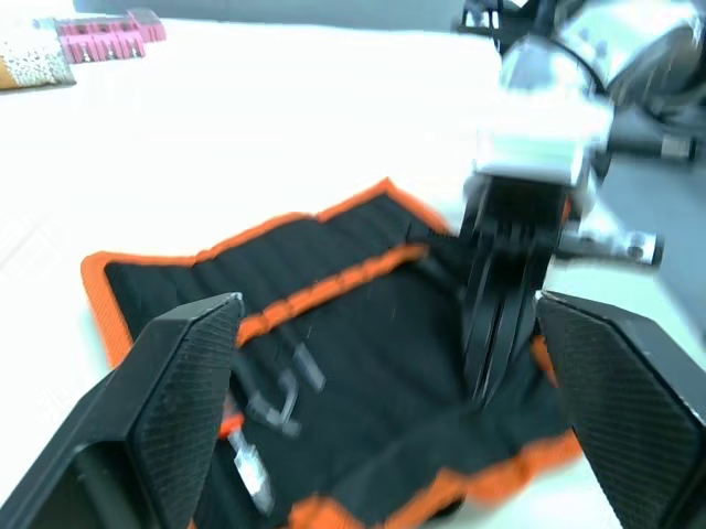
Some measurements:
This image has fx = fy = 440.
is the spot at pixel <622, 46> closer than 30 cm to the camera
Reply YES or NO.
YES

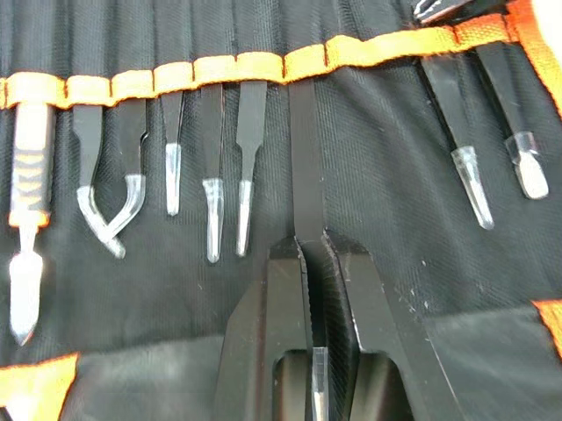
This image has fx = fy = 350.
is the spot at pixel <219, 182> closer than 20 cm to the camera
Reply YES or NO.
YES

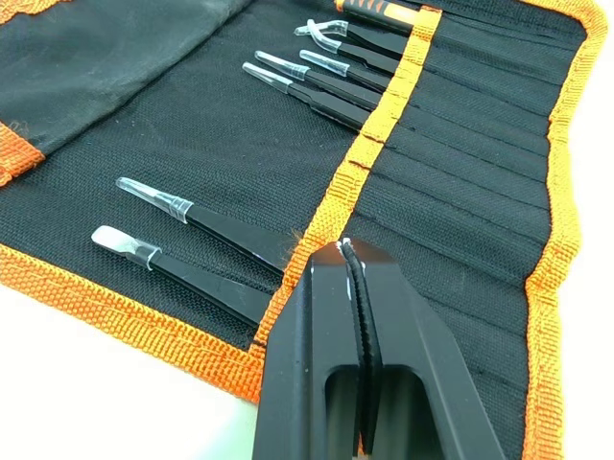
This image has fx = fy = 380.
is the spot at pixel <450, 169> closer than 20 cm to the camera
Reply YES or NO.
YES

